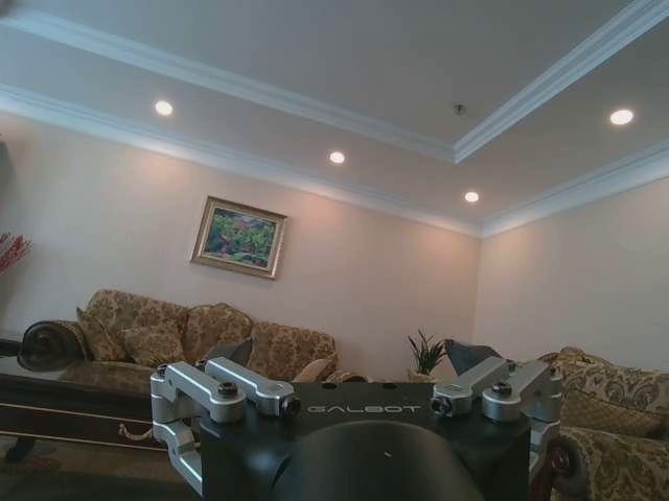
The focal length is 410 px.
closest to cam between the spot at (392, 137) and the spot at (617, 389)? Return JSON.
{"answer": "spot at (617, 389)"}
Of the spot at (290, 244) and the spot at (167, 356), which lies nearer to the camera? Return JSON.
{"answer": "spot at (167, 356)"}
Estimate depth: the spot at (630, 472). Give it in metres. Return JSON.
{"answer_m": 1.28}
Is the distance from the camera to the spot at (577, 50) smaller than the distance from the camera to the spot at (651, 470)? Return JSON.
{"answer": false}
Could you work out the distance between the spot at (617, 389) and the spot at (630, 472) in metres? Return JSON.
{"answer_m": 0.66}
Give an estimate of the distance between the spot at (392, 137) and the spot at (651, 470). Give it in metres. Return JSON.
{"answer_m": 2.59}
